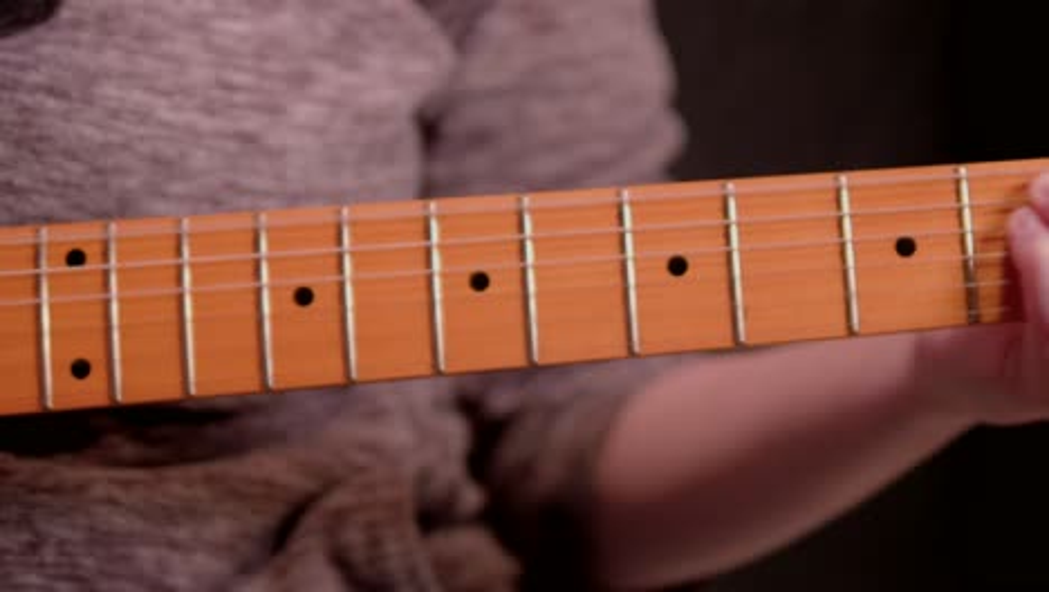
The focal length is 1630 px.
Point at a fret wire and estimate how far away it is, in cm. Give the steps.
Location: (45, 321)
Edge pixels: (41, 227), (48, 409)
Span in pixels = √((48 - 41)² + (409 - 227)²) = 182 px
Physical span ≈ 5.1 cm
Depth = focal length × physical span / span in pixels = 1630 × 5.1 / 182 = 45.7 cm
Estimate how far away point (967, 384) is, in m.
0.496
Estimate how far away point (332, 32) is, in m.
0.552
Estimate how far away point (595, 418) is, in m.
0.587
